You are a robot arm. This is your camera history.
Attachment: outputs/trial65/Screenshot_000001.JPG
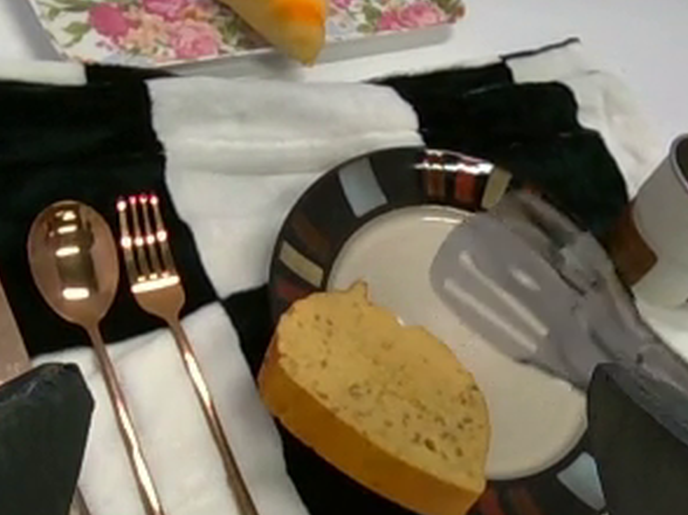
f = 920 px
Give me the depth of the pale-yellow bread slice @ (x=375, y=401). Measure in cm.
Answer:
The camera is 39.3cm from the pale-yellow bread slice @ (x=375, y=401).
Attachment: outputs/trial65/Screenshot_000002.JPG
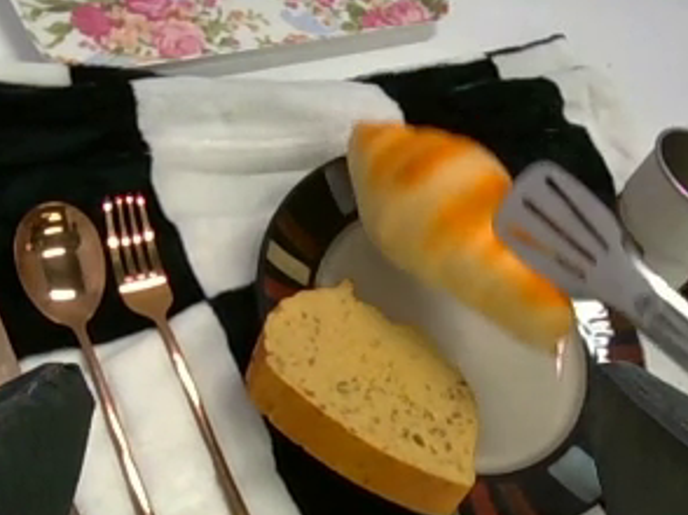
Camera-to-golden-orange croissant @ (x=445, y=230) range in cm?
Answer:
41.3cm from the camera.
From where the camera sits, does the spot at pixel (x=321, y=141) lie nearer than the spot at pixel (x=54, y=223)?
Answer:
no
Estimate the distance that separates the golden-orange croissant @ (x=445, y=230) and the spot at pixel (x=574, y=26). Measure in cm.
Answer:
I get 37.0cm.
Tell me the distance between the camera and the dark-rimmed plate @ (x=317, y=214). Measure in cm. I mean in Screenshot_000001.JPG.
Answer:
Roughly 47.1cm.
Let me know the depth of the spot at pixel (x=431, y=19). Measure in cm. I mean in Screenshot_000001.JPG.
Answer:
64.0cm from the camera.
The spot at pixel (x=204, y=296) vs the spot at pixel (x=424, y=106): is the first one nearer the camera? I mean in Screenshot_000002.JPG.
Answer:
yes
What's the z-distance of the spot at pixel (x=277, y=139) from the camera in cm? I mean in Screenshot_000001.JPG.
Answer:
About 49.8cm from the camera.
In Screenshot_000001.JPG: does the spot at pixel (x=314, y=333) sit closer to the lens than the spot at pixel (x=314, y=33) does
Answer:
yes
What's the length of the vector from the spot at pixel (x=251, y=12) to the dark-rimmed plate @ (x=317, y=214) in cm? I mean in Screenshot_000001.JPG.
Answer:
Roughly 14.8cm in a straight line.
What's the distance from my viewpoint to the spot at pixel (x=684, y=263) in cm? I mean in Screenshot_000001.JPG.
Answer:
It's 52.5cm away.
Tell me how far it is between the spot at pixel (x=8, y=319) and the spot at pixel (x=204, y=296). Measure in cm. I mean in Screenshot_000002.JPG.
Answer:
They're about 9.0cm apart.
